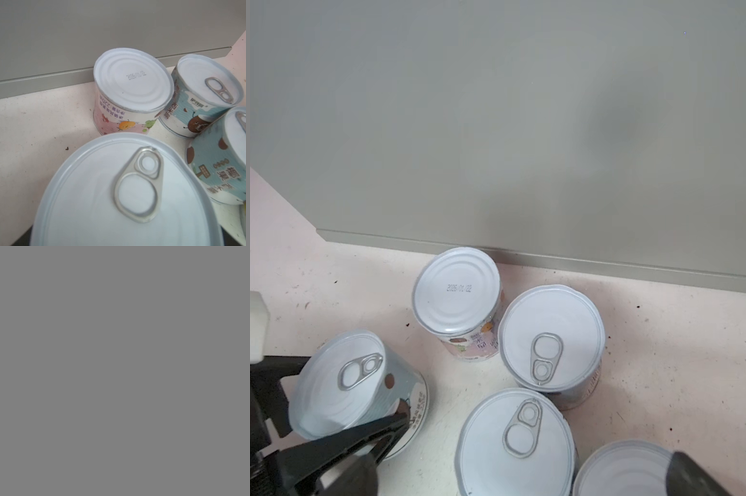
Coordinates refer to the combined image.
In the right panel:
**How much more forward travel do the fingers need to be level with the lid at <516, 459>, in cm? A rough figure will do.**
roughly 7 cm

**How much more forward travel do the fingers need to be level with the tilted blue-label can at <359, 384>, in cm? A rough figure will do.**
roughly 11 cm

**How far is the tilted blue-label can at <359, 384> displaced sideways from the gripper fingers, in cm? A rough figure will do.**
left 11 cm

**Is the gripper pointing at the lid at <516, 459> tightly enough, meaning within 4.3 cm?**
no

